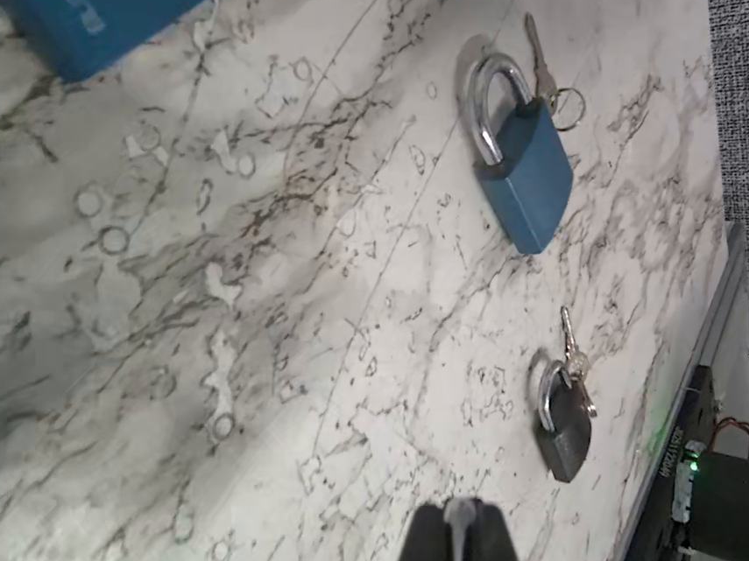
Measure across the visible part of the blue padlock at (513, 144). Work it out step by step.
Physical span ≈ 7.1 cm
Opposite edges: (480, 60), (551, 239)
Apparent span = √((551 − 480)² + (239 − 60)²) = 193 px
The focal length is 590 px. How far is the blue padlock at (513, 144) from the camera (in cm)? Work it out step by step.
Depth = focal length × physical span ÷ apparent span = 590 × 7.1 ÷ 193 = 21.7 cm
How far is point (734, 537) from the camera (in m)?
0.36
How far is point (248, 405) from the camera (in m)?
0.14
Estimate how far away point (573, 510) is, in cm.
28.9
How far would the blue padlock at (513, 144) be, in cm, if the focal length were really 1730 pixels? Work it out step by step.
Depth = focal length × physical span ÷ apparent span = 1730 × 7.1 ÷ 193 = 63.6 cm
